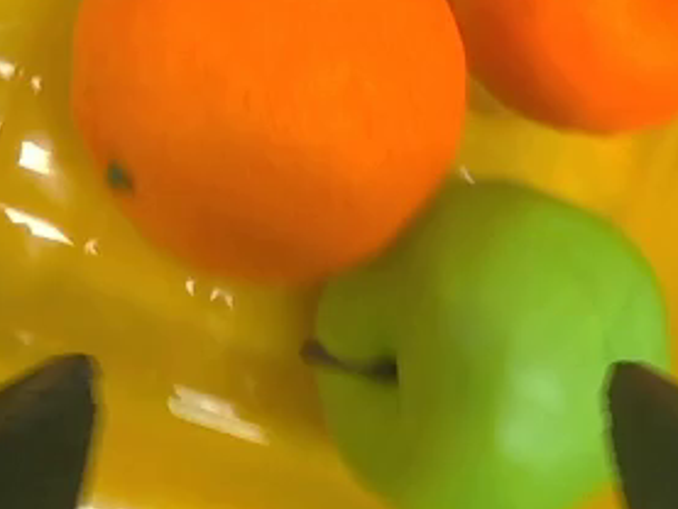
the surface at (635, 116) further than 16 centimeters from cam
Yes

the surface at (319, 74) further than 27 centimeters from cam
No

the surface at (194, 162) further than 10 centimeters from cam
Yes

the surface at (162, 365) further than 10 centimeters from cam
Yes

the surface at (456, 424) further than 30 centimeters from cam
No

